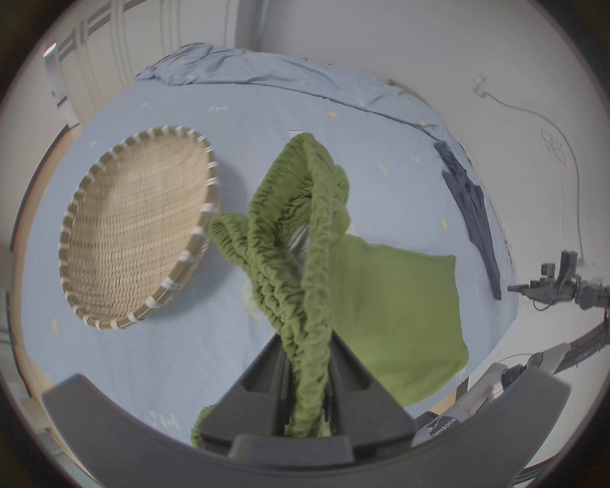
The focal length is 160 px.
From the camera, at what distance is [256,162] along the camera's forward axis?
0.909 feet

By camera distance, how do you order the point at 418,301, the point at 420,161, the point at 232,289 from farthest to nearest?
1. the point at 420,161
2. the point at 418,301
3. the point at 232,289

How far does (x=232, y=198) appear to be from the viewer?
243 mm

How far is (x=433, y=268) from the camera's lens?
290mm

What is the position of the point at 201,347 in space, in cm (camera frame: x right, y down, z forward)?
(-13.1, 13.2, 16.6)

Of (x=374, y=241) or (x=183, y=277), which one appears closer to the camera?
(x=183, y=277)

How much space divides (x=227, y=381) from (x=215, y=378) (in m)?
0.016

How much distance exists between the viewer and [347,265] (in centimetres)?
24.1

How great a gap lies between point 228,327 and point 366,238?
254mm

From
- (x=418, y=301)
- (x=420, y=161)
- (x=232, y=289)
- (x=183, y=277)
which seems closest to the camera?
(x=183, y=277)

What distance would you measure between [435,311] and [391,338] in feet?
0.428

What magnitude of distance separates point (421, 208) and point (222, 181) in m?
0.444

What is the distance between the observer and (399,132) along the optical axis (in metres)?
0.489

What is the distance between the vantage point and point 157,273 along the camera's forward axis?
0.568 feet

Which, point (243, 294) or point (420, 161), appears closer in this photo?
point (243, 294)

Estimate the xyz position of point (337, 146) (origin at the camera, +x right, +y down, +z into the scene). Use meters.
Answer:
(0.076, -0.231, 0.350)

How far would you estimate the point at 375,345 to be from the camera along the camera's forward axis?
211 mm

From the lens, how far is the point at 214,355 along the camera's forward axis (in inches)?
6.57

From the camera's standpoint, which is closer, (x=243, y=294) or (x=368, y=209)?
(x=243, y=294)

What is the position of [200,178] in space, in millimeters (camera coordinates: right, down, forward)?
(-145, -92, 196)

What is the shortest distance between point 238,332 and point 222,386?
0.079m

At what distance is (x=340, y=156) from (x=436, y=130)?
2.387 feet

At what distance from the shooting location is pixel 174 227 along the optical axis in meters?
0.198
